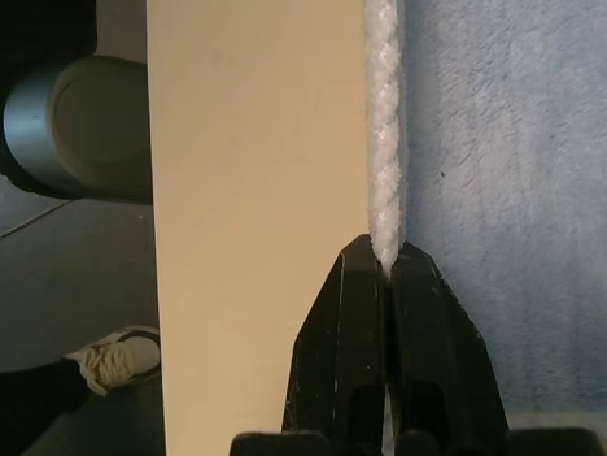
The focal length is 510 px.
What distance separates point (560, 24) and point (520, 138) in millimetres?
33

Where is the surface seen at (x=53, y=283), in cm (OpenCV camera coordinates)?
(-44.0, 9.8, 91.9)

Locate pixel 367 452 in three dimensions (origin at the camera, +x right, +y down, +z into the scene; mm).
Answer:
(9, 29, 67)

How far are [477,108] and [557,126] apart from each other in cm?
2.2

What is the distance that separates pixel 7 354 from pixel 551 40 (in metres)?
1.044

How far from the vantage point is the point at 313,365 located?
0.281 ft

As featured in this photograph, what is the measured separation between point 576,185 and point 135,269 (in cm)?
84.9

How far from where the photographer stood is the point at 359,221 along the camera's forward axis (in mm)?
142

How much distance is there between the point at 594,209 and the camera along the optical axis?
137 mm

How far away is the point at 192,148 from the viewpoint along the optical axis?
147 mm

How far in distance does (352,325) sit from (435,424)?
2.2 cm

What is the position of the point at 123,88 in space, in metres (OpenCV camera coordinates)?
(-0.106, -0.083, 0.304)

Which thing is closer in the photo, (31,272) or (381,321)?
(381,321)

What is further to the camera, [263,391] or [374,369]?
[263,391]

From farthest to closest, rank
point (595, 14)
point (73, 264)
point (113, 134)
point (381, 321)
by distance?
point (73, 264) > point (113, 134) > point (595, 14) > point (381, 321)

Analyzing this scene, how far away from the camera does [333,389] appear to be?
0.080m

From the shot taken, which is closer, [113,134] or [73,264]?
[113,134]

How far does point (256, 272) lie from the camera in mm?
146

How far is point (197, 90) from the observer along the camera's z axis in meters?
0.147

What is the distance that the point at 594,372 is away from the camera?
0.452 feet

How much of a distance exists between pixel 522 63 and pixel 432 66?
0.081 ft

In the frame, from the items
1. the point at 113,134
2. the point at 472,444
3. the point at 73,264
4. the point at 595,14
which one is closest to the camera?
the point at 472,444

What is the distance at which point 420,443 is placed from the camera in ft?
0.211
